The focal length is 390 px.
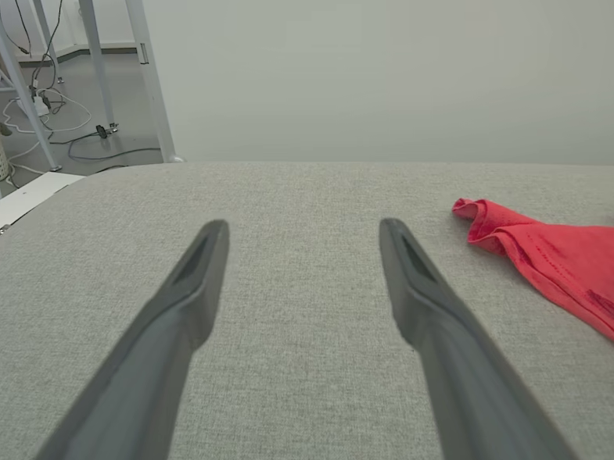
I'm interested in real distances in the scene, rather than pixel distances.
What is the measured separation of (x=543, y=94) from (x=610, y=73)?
0.304ft

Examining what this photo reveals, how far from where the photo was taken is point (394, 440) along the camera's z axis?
194 millimetres

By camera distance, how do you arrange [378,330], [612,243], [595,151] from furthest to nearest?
1. [595,151]
2. [612,243]
3. [378,330]

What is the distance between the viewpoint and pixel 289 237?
1.038 ft

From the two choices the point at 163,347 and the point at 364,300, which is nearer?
the point at 163,347

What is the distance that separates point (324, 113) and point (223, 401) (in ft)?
1.745

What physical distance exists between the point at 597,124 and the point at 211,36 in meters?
0.632

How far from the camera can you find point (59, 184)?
2.665 feet

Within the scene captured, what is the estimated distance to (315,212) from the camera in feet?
1.140

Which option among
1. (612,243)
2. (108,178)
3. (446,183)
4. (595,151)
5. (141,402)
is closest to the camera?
(141,402)

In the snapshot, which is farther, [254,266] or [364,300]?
[254,266]

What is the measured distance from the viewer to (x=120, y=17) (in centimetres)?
237.3

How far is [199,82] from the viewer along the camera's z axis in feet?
2.095

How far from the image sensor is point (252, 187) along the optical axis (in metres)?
0.395

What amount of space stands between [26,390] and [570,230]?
36.6 centimetres

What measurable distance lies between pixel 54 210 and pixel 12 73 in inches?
40.30

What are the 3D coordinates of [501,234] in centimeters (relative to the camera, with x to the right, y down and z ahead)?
(13.5, 0.3, 27.1)

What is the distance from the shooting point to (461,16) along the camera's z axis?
0.533m

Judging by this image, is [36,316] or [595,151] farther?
[595,151]

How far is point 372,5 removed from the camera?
0.537 meters

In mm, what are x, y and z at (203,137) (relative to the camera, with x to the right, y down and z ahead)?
(-196, -175, 705)

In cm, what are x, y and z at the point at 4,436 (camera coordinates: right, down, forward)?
(-16.1, 11.1, 19.5)

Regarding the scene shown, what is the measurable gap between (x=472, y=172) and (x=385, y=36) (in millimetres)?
277
